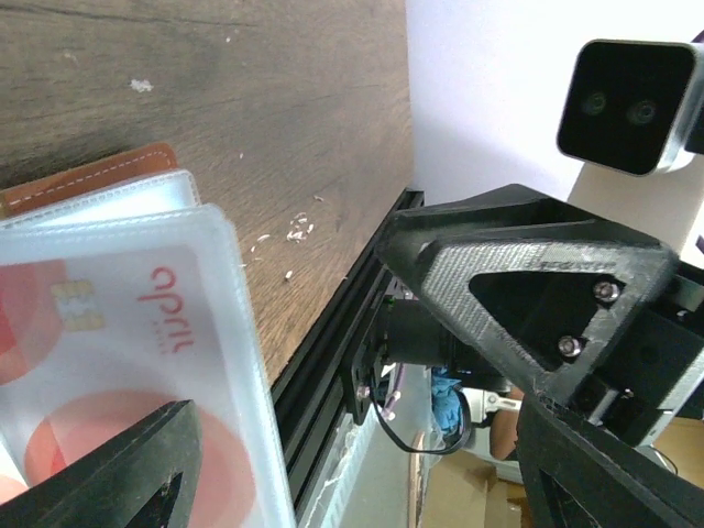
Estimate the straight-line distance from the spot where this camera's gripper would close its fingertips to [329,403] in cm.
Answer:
23.1

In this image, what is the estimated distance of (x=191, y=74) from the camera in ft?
0.548

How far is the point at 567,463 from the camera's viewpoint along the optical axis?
2.85 inches

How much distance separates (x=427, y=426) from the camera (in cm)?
80.9

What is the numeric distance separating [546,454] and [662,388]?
8.4 cm

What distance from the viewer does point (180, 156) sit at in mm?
163

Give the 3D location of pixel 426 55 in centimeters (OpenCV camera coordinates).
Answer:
(9.5, -28.9, 58.3)

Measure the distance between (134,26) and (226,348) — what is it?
0.380 feet

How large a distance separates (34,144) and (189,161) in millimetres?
61

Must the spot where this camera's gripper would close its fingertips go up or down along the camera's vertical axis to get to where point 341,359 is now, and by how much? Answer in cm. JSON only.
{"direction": "down", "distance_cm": 3.6}

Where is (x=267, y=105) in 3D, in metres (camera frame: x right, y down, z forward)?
(-0.046, -0.084, 0.222)

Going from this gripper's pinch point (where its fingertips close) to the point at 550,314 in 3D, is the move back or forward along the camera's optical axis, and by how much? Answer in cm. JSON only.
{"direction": "forward", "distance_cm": 5.0}

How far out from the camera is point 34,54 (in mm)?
110

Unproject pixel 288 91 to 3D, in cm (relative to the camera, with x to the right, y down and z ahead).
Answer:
(-3.9, -10.0, 24.4)

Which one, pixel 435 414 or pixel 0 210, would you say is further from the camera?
pixel 435 414

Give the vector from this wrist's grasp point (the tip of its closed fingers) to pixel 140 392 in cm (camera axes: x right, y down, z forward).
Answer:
(-4.9, -0.7, 0.1)

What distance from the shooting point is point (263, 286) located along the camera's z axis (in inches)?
8.87

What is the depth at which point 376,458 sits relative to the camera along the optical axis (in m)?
0.448

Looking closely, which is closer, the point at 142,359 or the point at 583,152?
the point at 142,359

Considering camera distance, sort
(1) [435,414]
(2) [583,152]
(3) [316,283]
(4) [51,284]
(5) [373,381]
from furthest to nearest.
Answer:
(1) [435,414] > (5) [373,381] > (3) [316,283] > (2) [583,152] > (4) [51,284]

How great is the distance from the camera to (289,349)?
0.848 feet

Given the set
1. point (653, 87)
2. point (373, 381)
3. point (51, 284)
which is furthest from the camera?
point (373, 381)

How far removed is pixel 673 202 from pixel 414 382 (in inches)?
21.14

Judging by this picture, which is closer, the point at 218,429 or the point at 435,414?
the point at 218,429

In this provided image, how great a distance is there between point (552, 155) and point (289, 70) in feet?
1.542

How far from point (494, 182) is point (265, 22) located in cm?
48.5

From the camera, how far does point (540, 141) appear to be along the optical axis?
0.591 metres
